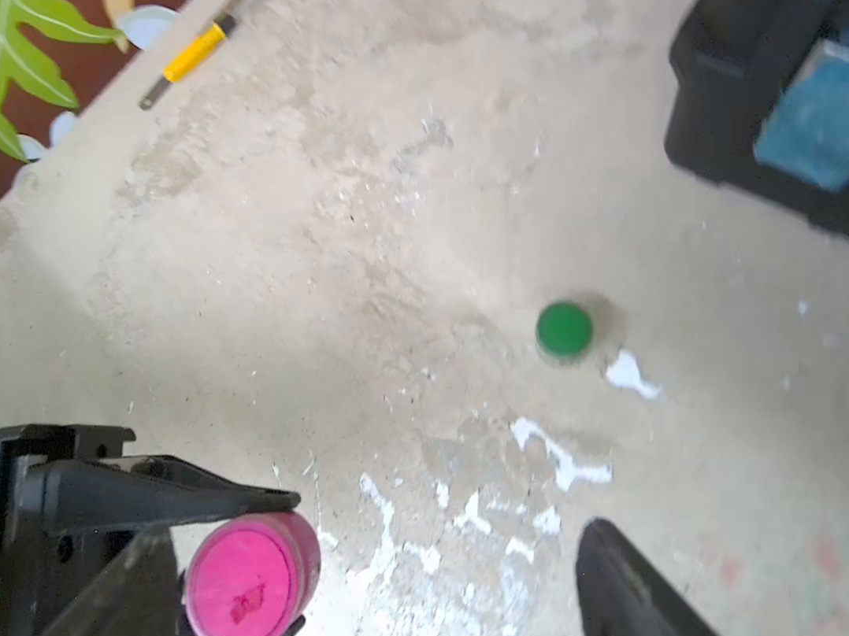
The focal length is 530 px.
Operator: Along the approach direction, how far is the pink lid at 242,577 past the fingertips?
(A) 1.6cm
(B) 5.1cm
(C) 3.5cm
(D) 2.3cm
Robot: C
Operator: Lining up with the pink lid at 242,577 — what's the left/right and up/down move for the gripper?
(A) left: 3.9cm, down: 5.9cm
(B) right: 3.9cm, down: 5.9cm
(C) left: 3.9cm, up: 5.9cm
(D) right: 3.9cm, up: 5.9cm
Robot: A
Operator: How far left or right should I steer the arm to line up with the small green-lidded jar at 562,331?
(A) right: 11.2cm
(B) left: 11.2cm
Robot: A
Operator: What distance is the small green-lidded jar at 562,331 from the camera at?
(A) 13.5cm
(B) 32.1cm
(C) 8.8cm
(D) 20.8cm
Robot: B
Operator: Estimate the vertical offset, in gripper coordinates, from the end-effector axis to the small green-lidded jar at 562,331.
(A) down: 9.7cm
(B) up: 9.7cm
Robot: A
